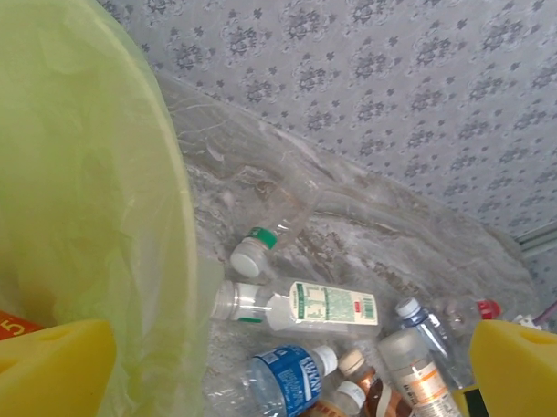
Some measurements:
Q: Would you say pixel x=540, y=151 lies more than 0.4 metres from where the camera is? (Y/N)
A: Y
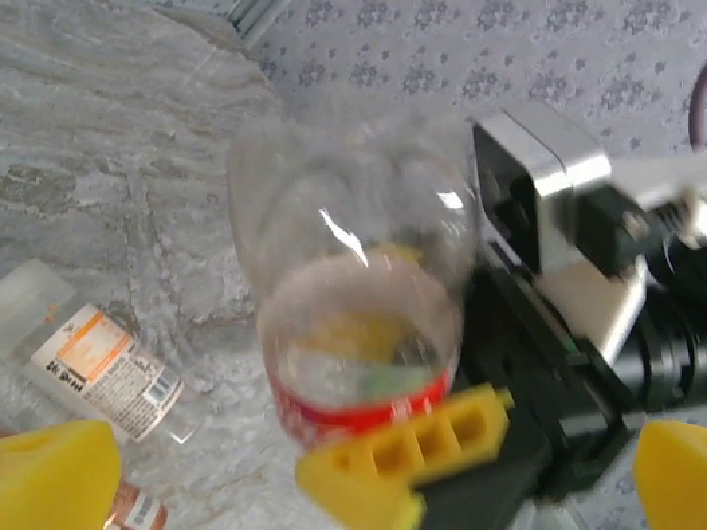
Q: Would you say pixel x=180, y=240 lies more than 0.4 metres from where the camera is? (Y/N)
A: Y
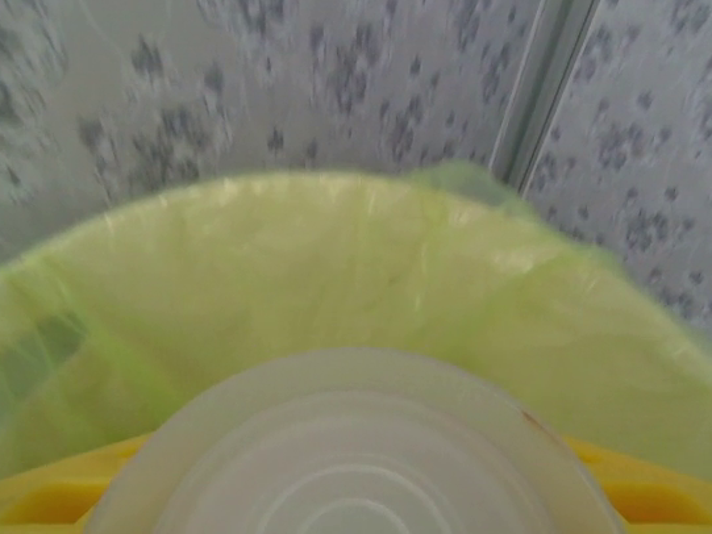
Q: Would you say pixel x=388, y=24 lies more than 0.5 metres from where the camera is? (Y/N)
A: N
